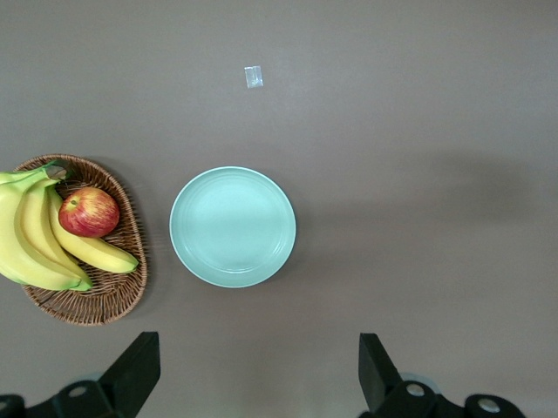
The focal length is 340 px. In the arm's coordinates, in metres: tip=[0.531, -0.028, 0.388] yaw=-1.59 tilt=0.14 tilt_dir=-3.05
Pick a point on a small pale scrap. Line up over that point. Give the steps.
Small pale scrap: pixel (255, 80)
Going straight down, the gripper lands at: (270, 196)
Gap right in the picture ~ -0.018 m
Gap up in the picture ~ 0.178 m
Picture right, in the arm's axes = (cos(yaw), sin(yaw)) = (cos(-1.59), sin(-1.59)) = (-0.019, -1.000)
Picture up, in the arm's axes = (-sin(yaw), cos(yaw)) = (1.000, -0.019)
Move = gap right * picture right + gap up * picture up = -0.018 * (-0.019, -1.000) + 0.178 * (1.000, -0.019) = (0.178, 0.015) m
Target = tip + move = (0.531, -0.028) + (0.178, 0.015) = (0.709, -0.013) m
Distance to move = sqrt(0.178**2 + 0.015**2) = 0.179 m
Lined up before the move (within 0.02 m)? 0.179 >= 0.02, so no
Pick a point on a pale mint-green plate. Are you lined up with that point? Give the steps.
Pale mint-green plate: pixel (233, 224)
Going straight down, the gripper lands at: (270, 196)
Gap right in the picture ~ -0.063 m
Gap up in the picture ~ -0.045 m
Picture right, in the arm's axes = (cos(yaw), sin(yaw)) = (cos(-1.59), sin(-1.59)) = (-0.019, -1.000)
Picture up, in the arm's axes = (-sin(yaw), cos(yaw)) = (1.000, -0.019)
Move = gap right * picture right + gap up * picture up = -0.063 * (-0.019, -1.000) + (-0.045) * (1.000, -0.019) = (-0.044, 0.064) m
Target = tip + move = (0.531, -0.028) + (-0.044, 0.064) = (0.487, 0.036) m
Distance to move = sqrt((-0.044)**2 + 0.064**2) = 0.078 m
Lined up (within 0.02 m)? 0.078 >= 0.02, so no
